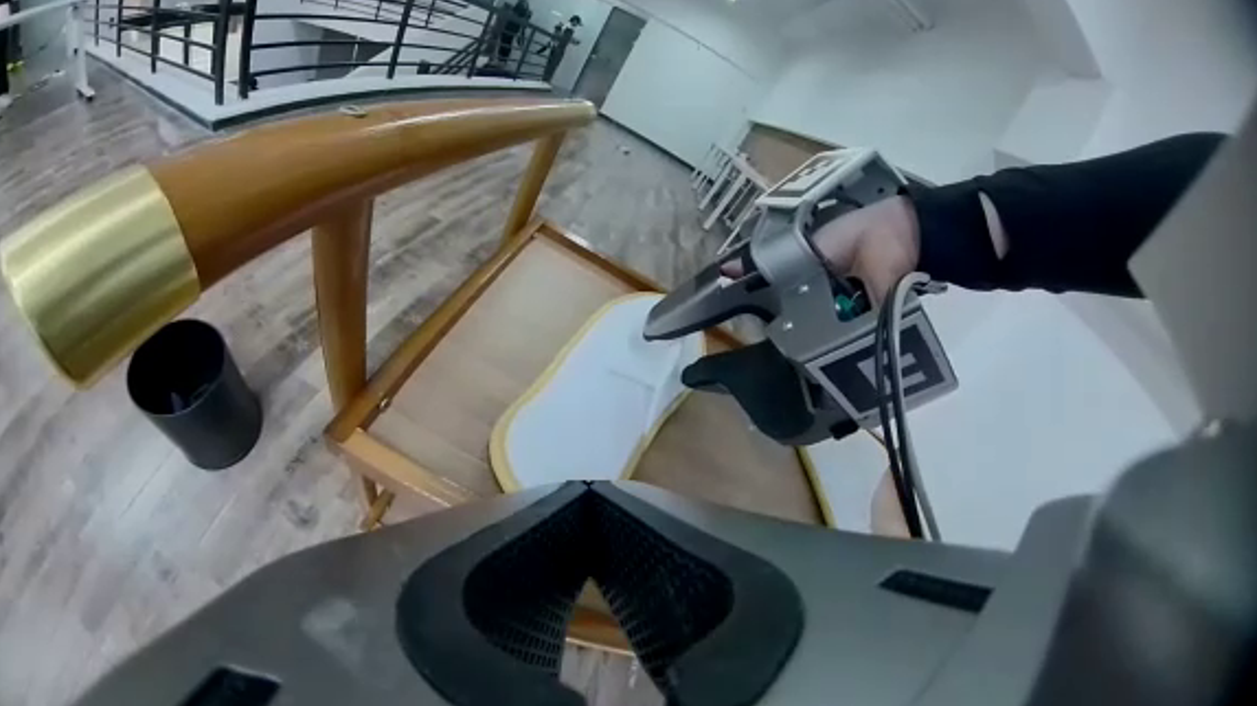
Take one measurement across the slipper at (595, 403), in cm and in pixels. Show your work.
Real size ≈ 8.6 cm
Edges: (551, 364), (645, 449)
Size in pixels = √((645 − 551)² + (449 − 364)²) = 127 px
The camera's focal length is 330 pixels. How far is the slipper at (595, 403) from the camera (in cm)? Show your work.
Depth = focal length × real size ÷ size in pixels = 330 × 8.6 ÷ 127 = 22.3 cm
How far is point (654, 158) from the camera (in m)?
4.827
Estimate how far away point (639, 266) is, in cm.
195.7
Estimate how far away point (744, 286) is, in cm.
18.6
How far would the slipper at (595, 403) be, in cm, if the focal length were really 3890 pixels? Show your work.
Depth = focal length × real size ÷ size in pixels = 3890 × 8.6 ÷ 127 = 263.4 cm
